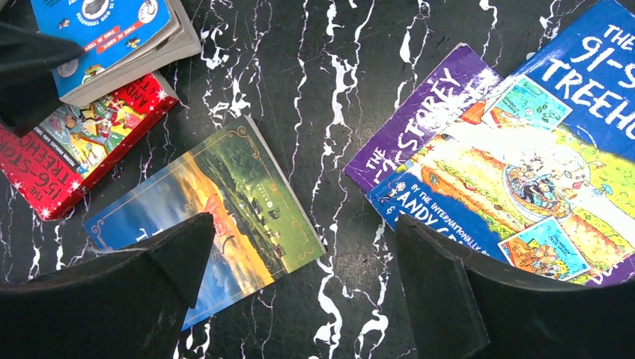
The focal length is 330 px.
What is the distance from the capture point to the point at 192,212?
1.020 feet

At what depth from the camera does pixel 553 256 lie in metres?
0.206

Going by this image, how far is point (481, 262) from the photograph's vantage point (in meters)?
0.087

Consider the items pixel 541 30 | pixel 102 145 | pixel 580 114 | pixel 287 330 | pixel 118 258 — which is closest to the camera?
pixel 118 258

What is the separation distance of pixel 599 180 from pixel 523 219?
0.160 ft

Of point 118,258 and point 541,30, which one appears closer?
point 118,258

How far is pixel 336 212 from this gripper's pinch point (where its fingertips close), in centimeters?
14.3

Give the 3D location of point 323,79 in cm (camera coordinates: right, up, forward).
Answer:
(0.4, 9.3, 29.2)

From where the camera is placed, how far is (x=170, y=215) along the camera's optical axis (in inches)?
12.40

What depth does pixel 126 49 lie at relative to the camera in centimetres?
28.2

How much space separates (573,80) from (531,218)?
92 millimetres

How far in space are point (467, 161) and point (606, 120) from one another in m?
0.083

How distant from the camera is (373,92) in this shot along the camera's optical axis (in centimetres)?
28.2

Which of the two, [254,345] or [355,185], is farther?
[254,345]

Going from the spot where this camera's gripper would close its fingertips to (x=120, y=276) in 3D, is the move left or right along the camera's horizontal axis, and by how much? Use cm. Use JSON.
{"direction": "left", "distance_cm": 4.1}

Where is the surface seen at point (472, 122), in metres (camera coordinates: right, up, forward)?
(0.105, 0.041, 0.220)

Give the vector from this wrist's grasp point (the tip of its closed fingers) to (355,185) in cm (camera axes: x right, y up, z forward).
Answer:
(4.0, 1.6, 13.7)

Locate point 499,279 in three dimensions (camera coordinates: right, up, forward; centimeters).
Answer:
(4.1, -2.2, 7.2)

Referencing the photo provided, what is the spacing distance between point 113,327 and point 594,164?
258 millimetres

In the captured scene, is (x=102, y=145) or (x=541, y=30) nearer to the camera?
(x=541, y=30)

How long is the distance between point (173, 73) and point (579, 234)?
0.365 meters

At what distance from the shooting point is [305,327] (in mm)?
296

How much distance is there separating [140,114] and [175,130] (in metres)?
0.035

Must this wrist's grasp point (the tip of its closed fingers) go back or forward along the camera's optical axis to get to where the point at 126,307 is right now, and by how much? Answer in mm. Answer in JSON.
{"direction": "back", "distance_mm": 68}

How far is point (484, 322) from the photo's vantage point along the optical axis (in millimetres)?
71

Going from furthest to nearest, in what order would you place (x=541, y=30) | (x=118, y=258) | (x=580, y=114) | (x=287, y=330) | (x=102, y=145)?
(x=102, y=145) > (x=287, y=330) > (x=541, y=30) > (x=580, y=114) > (x=118, y=258)

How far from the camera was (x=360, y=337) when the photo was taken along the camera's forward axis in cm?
28.5
